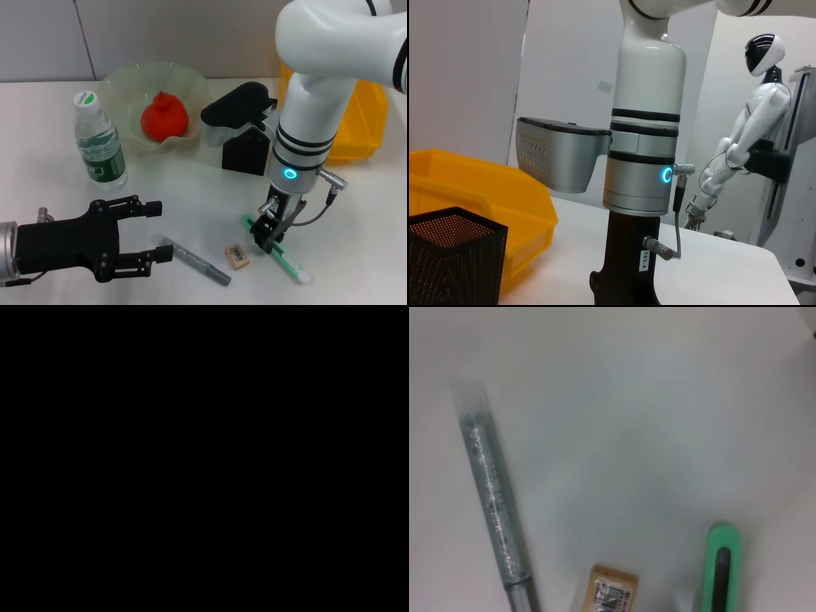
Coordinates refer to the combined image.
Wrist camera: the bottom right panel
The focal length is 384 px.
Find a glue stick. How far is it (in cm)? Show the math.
Location: (492, 497)
Edge pixels: (481, 500), (512, 492)
Span in pixels = sqrt((512 - 481)^2 + (500 - 492)^2) = 32 px
Actual span: about 1.4 cm
Depth = focal length * actual span / span in pixels = 384 * 1.4 / 32 = 16.8 cm
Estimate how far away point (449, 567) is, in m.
0.19
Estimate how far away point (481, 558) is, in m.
0.19
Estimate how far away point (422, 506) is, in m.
0.19
